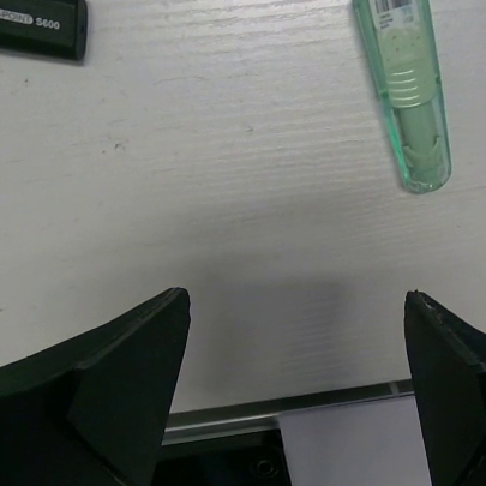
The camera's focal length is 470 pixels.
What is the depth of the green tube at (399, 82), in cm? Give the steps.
Physical size ≈ 2.6 cm
Edge pixels: (375, 87), (440, 75)
Size in the image = √((440 - 375)² + (87 - 75)²) = 66 px
Depth = focal length × physical size / size in the image = 470 × 2.6 / 66 = 18.5 cm
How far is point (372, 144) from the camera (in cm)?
20.1
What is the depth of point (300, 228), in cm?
21.1
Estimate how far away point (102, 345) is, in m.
0.096
